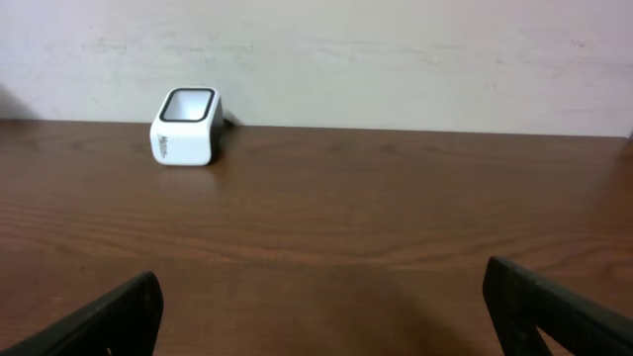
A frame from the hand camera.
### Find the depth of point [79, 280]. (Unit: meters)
0.297 m from the camera.

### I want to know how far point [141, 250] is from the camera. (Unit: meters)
0.332 m.

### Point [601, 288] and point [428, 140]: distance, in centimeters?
Close to 32.8 cm.

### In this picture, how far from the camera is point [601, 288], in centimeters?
The depth is 29.9 cm.

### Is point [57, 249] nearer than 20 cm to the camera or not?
No.

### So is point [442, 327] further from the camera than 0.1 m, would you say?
Yes.

